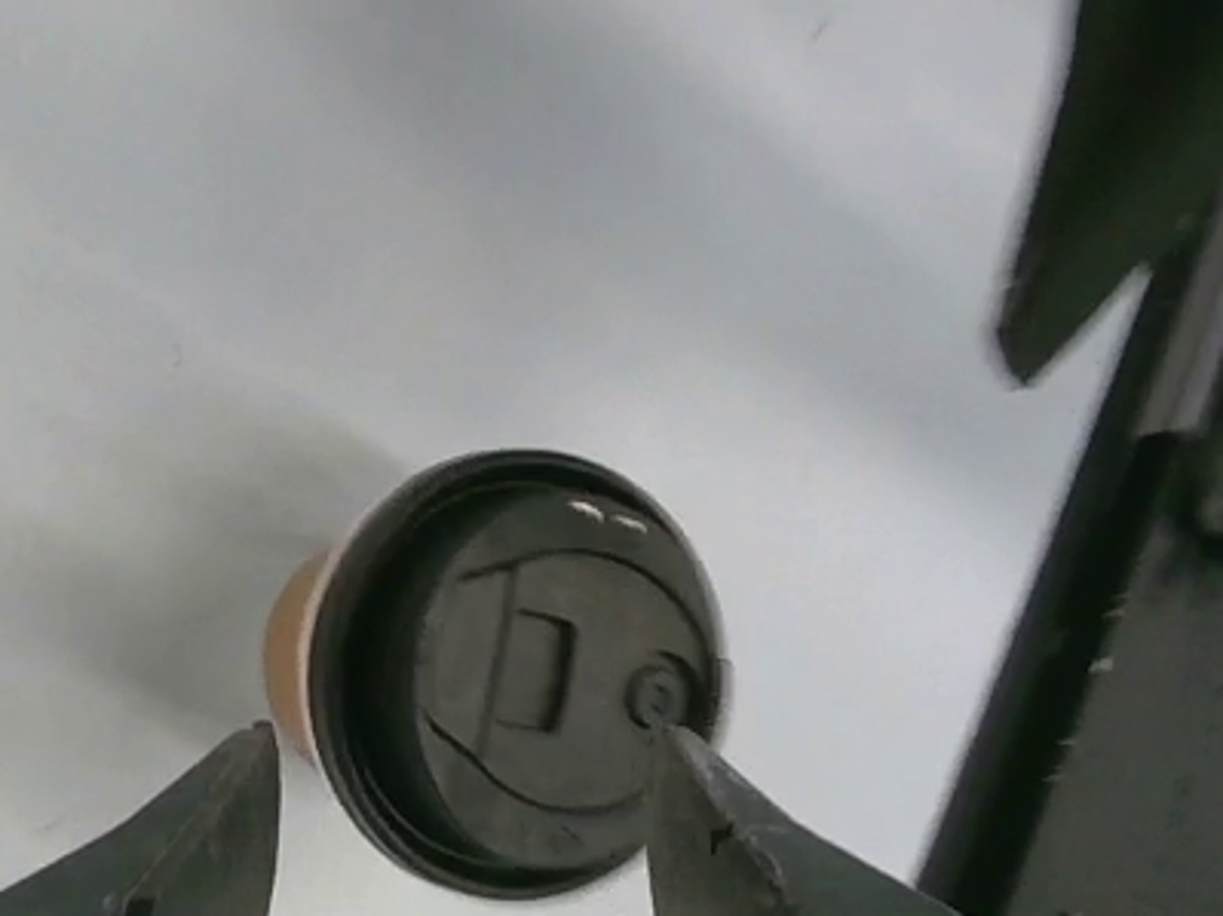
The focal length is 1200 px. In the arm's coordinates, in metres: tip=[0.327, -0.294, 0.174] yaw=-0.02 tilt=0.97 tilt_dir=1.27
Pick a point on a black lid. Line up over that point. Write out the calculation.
Black lid: at (525, 666)
Where the gripper would land: (306, 727)
Gap right in the picture ~ 0.038 m
Gap up in the picture ~ 0.011 m
Picture right, in the arm's axes = (cos(yaw), sin(yaw)) = (cos(-0.02), sin(-0.02)) = (1.000, -0.020)
Picture up, in the arm's axes = (-sin(yaw), cos(yaw)) = (0.020, 1.000)
Move = gap right * picture right + gap up * picture up = 0.038 * (1.000, -0.020) + 0.011 * (0.020, 1.000) = (0.038, 0.010) m
Goal = tip + move = (0.327, -0.294) + (0.038, 0.010) = (0.365, -0.284) m
Distance to move = sqrt(0.038**2 + 0.010**2) = 0.039 m
Lined up before moving (within 0.02 m)? 0.039 >= 0.02, so no
